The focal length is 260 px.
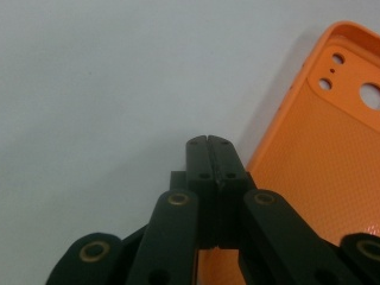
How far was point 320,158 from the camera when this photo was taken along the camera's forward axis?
0.11 metres

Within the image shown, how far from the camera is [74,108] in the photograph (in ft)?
0.37

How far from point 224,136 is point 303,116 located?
4.1 cm

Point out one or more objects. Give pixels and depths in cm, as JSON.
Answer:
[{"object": "orange silicone phone case", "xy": [340, 160], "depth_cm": 11.5}]

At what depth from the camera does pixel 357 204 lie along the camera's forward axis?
10.9cm

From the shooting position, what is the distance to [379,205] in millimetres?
110

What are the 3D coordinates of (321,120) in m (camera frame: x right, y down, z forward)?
(0.062, -0.010, 0.124)

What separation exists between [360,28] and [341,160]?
3.01 inches

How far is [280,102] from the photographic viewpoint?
0.13 meters

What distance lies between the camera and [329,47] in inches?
5.69

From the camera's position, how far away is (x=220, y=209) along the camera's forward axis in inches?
2.84

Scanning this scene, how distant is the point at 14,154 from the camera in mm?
102

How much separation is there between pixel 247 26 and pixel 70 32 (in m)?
0.10

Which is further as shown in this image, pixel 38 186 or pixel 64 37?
pixel 64 37

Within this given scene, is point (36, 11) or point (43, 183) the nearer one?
point (43, 183)

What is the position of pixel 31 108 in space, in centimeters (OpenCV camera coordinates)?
(-6.9, -1.5, 11.0)
